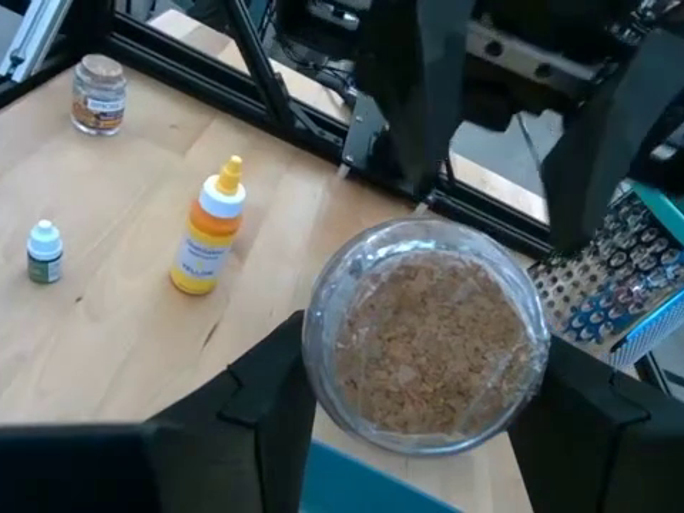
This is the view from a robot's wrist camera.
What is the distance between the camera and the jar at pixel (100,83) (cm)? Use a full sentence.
The z-distance from the camera to the jar at pixel (100,83) is 38.7 cm.
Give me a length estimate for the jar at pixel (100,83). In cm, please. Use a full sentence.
The actual length of the jar at pixel (100,83) is close to 6.6 cm.
